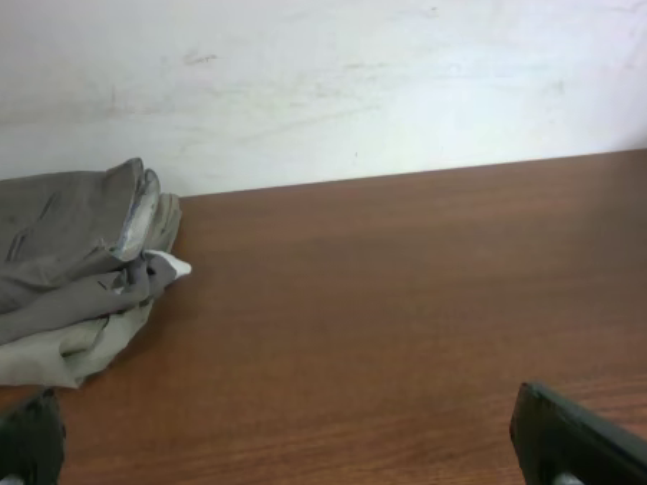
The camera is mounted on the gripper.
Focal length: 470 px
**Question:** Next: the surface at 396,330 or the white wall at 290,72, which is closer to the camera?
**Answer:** The surface at 396,330

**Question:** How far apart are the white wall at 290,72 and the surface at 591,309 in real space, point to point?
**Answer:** 0.402 meters

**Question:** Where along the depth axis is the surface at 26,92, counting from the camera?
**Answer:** 0.522 meters

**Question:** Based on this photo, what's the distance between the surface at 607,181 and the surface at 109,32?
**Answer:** 0.618 meters

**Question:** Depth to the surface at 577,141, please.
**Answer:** 0.665 meters

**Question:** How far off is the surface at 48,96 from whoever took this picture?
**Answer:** 0.528 meters

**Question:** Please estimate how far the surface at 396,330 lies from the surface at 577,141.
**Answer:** 0.463 meters

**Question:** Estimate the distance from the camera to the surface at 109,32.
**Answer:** 0.507 meters

